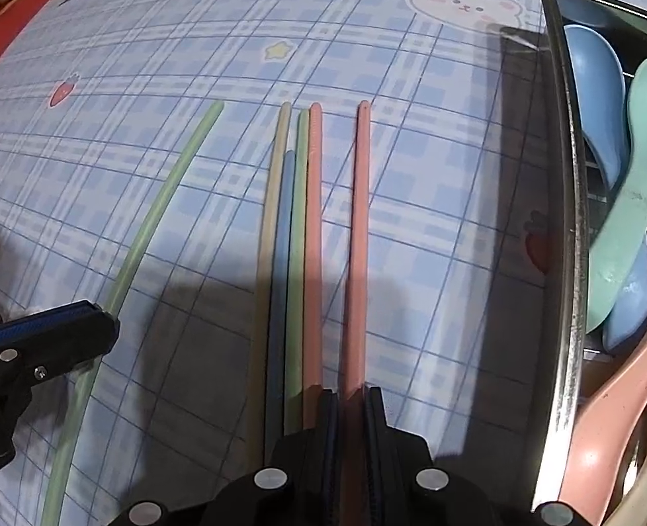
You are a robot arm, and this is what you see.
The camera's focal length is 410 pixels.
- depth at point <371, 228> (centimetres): 14.9
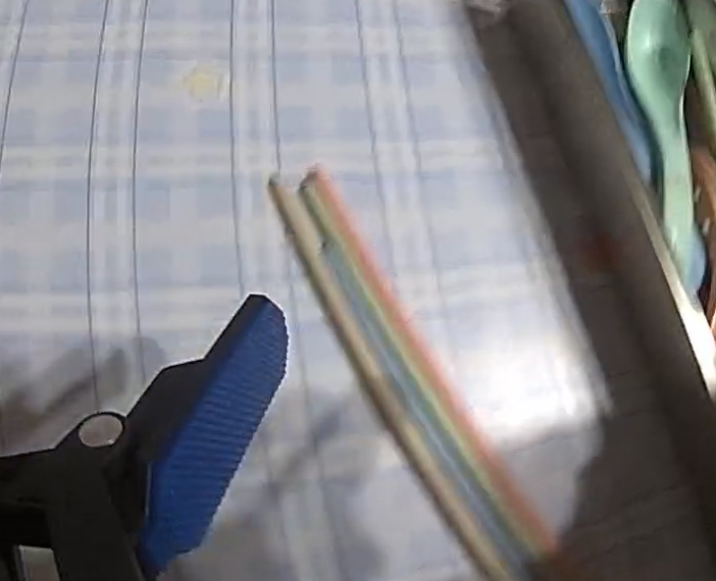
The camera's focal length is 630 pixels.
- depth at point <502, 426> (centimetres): 21.1
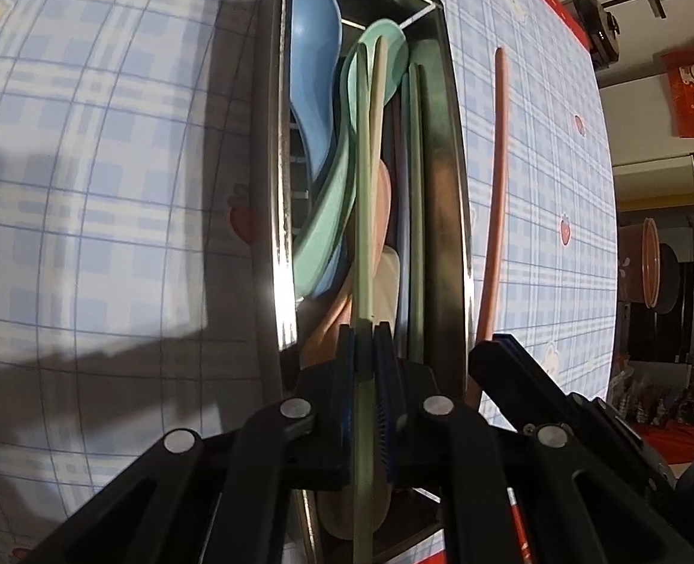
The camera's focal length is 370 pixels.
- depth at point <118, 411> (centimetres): 11.8
